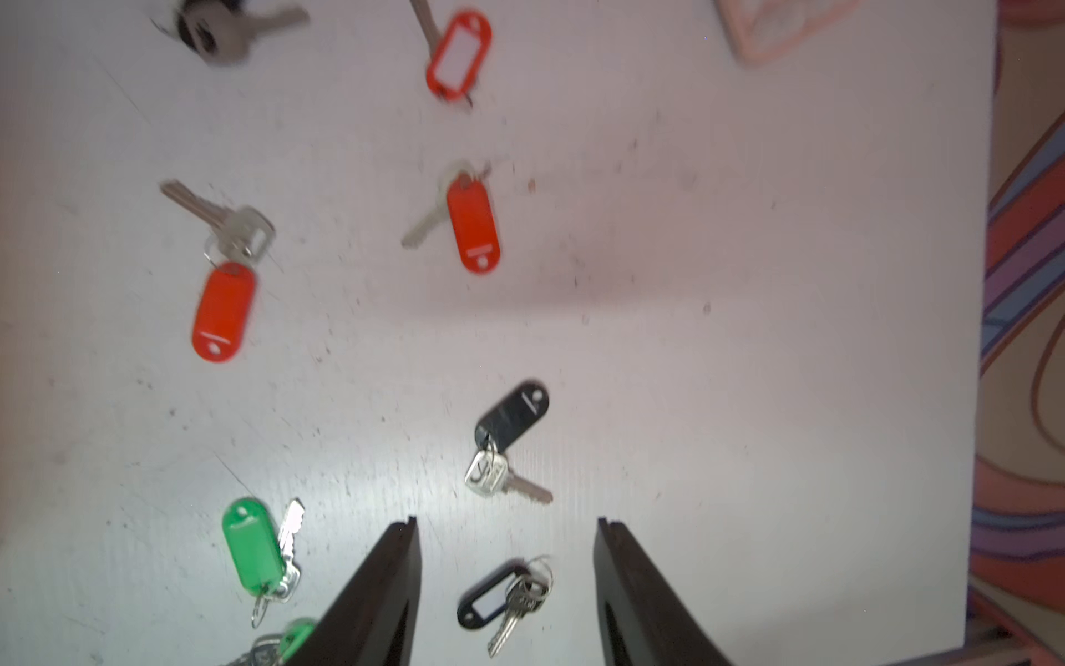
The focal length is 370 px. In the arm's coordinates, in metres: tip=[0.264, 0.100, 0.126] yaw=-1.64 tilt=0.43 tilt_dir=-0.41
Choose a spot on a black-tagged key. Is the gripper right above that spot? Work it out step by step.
Black-tagged key: at (512, 417)
Spot straight below the gripper: (484, 411)
Error right in the picture ~ 0.015 m
Error up in the picture ~ -0.003 m
Picture right, in the arm's axes = (cos(yaw), sin(yaw)) = (cos(-1.64), sin(-1.64)) = (-0.069, -0.998)
Picture up, in the arm's axes = (-sin(yaw), cos(yaw)) = (0.998, -0.069)
Move = error right * picture right + error up * picture up = 0.015 * (-0.069, -0.998) + (-0.003) * (0.998, -0.069) = (-0.004, -0.015) m
Goal = tip + move = (0.264, 0.100) + (-0.004, -0.015) = (0.260, 0.085) m
Distance to move = sqrt((-0.004)**2 + (-0.015)**2) = 0.016 m
Lined up (within 0.02 m)? 0.016 < 0.02, so yes
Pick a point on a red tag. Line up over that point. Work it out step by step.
Red tag: at (467, 38)
Spot straight below the gripper: (484, 411)
Error right in the picture ~ -0.010 m
Error up in the picture ~ 0.190 m
Picture right, in the arm's axes = (cos(yaw), sin(yaw)) = (cos(-1.64), sin(-1.64)) = (-0.069, -0.998)
Picture up, in the arm's axes = (-sin(yaw), cos(yaw)) = (0.998, -0.069)
Move = error right * picture right + error up * picture up = -0.010 * (-0.069, -0.998) + 0.190 * (0.998, -0.069) = (0.190, -0.003) m
Goal = tip + move = (0.264, 0.100) + (0.190, -0.003) = (0.454, 0.097) m
Distance to move = sqrt(0.190**2 + (-0.003)**2) = 0.190 m
Lined up already (within 0.02 m)? 0.190 >= 0.02, so no
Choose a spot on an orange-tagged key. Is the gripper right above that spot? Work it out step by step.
Orange-tagged key: at (231, 283)
Spot straight below the gripper: (484, 411)
Error right in the picture ~ -0.129 m
Error up in the picture ~ 0.066 m
Picture right, in the arm's axes = (cos(yaw), sin(yaw)) = (cos(-1.64), sin(-1.64)) = (-0.069, -0.998)
Picture up, in the arm's axes = (-sin(yaw), cos(yaw)) = (0.998, -0.069)
Move = error right * picture right + error up * picture up = -0.129 * (-0.069, -0.998) + 0.066 * (0.998, -0.069) = (0.075, 0.124) m
Goal = tip + move = (0.264, 0.100) + (0.075, 0.124) = (0.339, 0.224) m
Distance to move = sqrt(0.075**2 + 0.124**2) = 0.145 m
Lined up (within 0.02 m)? 0.145 >= 0.02, so no
